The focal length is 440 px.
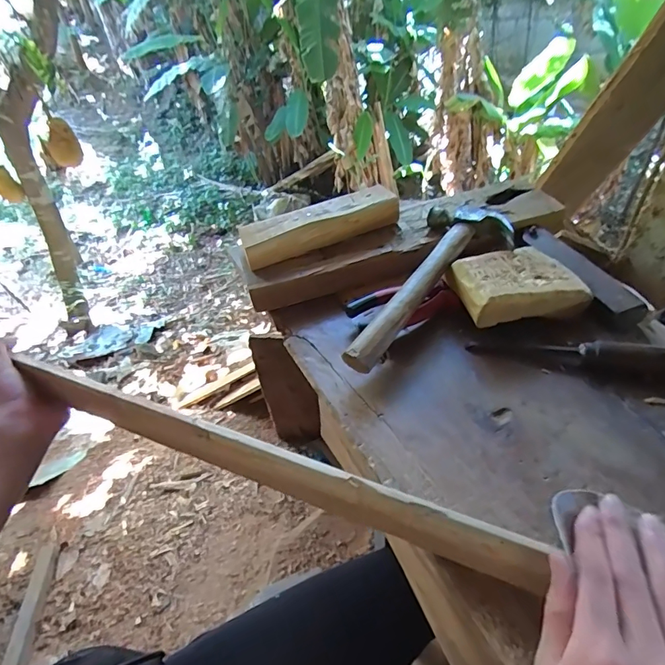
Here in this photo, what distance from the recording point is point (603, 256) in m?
0.764

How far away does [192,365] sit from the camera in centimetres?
263.3

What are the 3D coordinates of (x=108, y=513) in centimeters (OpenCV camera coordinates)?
(-63.0, 51.1, 124.3)

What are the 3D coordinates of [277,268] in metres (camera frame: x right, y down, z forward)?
(-0.073, -0.084, 0.584)

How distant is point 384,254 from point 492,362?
0.651ft

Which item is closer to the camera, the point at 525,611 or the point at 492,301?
the point at 525,611

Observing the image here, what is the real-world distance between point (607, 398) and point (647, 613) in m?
0.238

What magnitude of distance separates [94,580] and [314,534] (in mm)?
553

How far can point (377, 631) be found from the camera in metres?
0.530

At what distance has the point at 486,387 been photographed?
1.493 feet

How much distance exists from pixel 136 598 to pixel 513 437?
3.393 ft

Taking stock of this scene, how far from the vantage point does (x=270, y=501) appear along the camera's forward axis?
1189mm

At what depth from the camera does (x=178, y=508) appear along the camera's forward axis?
4.035 ft

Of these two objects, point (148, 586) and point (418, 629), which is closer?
point (418, 629)

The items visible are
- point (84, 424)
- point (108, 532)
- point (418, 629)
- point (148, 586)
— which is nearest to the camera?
point (418, 629)

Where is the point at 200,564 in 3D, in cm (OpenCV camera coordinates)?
(-32.4, 57.0, 108.6)

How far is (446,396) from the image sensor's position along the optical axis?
449 millimetres

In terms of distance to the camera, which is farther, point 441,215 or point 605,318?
point 441,215

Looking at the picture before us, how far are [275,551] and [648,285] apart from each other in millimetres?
962

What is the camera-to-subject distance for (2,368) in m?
0.460

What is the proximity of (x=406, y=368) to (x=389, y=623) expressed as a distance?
318 millimetres

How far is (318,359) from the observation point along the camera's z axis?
0.508 m

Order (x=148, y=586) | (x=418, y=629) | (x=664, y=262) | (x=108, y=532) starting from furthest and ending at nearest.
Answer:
(x=108, y=532) > (x=148, y=586) > (x=664, y=262) > (x=418, y=629)
